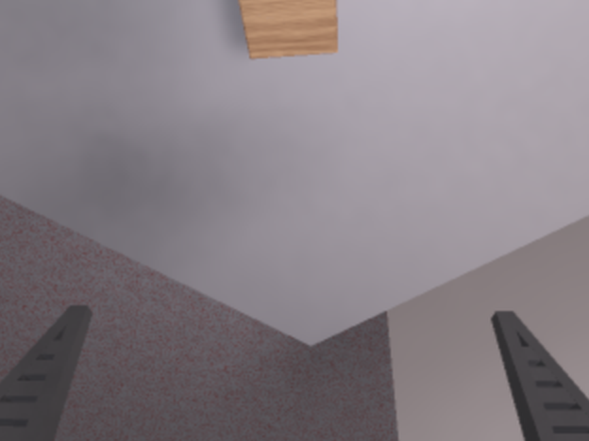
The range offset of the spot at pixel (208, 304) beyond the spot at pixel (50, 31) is 56.7 inches.
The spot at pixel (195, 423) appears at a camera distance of 106.7 inches.
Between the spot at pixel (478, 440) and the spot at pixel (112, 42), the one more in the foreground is the spot at pixel (112, 42).
